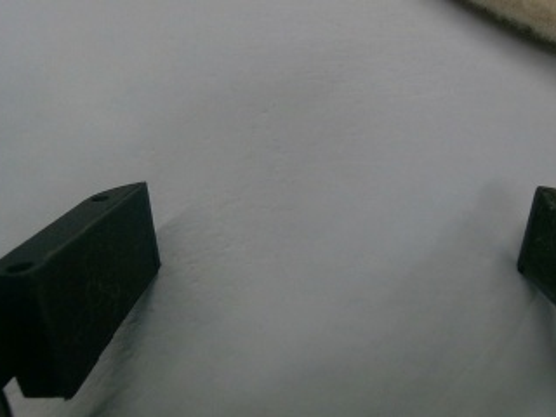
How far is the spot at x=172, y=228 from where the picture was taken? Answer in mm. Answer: 104 mm, roughly.
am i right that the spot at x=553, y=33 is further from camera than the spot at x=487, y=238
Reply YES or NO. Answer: YES
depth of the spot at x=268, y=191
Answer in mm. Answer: 107 mm.
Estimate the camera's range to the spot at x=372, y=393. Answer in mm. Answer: Roughly 84 mm.
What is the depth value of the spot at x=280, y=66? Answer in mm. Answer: It's roughly 125 mm from the lens.
